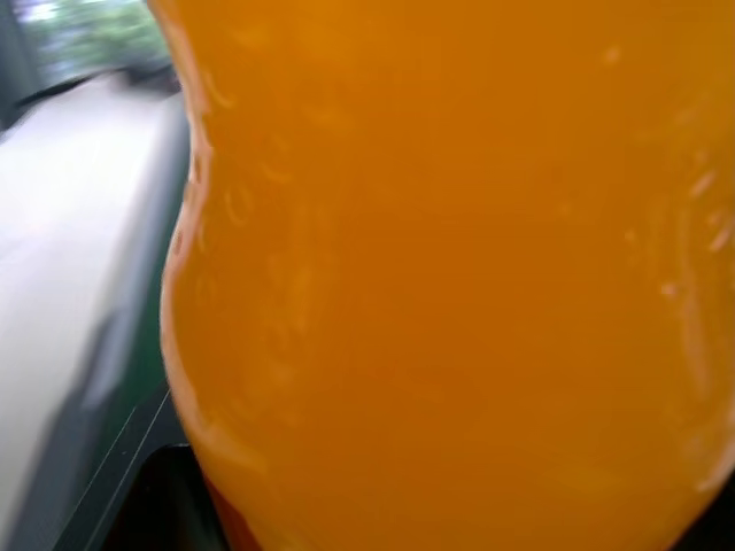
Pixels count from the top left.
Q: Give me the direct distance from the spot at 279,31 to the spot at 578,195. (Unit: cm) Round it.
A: Around 7 cm, point to point.
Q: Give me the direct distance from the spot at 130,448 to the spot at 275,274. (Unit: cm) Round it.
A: Around 4 cm, point to point.
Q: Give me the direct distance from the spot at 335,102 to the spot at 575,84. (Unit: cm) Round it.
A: Around 4 cm, point to point.
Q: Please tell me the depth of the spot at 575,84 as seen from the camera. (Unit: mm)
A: Maybe 75 mm.
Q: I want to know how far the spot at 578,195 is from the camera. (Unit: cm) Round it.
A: The camera is 6 cm from the spot at 578,195.
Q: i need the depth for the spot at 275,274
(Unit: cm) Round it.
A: It's 6 cm away.
